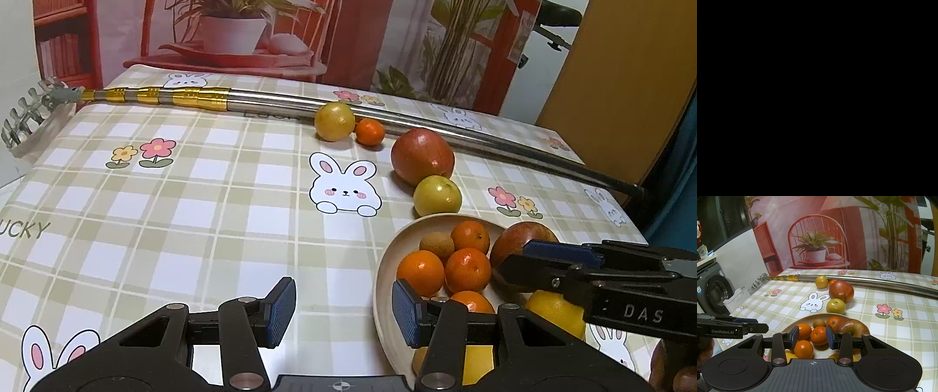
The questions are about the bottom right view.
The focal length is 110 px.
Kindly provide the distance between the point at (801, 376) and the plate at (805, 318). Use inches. 8.5
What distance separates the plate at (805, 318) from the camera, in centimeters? 26.1
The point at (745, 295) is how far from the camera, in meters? 1.122
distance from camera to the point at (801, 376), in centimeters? 4.6
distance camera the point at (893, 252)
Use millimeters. 484
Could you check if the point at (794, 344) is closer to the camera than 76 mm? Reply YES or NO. NO
